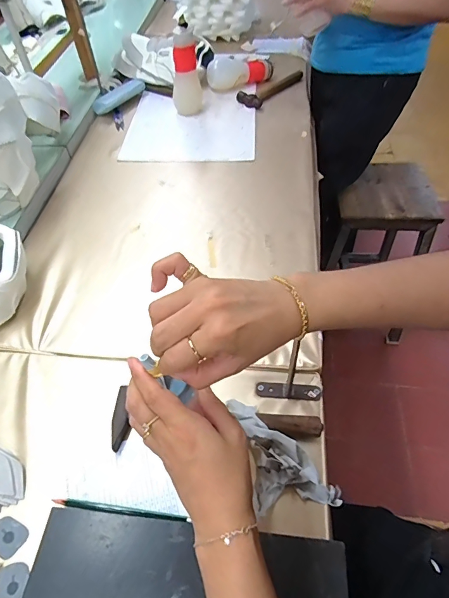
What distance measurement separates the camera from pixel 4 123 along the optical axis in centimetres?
60.8

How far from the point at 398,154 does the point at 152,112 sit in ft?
5.339

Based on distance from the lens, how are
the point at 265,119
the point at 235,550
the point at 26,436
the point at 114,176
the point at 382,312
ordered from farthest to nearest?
the point at 265,119
the point at 114,176
the point at 26,436
the point at 382,312
the point at 235,550

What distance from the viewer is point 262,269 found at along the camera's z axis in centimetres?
64.7

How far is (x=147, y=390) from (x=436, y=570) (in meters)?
0.381

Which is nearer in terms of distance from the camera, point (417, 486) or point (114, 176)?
point (114, 176)

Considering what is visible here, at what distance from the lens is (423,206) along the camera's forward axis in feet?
3.478

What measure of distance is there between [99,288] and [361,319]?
0.441 m

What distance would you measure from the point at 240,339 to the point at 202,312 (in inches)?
1.30

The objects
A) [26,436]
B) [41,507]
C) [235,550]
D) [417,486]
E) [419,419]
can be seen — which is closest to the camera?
[235,550]

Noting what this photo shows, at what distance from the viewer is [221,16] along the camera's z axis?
1.207m

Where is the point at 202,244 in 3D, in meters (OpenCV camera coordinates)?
(-0.039, -0.094, 0.684)

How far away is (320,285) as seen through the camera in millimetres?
318

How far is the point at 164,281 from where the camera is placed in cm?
30.1

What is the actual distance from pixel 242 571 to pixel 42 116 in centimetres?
83.3

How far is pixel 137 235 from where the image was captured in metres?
0.703

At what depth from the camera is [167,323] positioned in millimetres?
274

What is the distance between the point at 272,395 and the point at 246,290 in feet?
0.807

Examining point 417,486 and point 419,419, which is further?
point 419,419

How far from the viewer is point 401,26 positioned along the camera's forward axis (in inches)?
33.68

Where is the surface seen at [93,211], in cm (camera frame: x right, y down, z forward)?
(-25.6, -17.1, 75.7)

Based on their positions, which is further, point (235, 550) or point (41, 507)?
point (41, 507)

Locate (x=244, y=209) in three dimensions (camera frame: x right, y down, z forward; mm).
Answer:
(35, -167, 739)
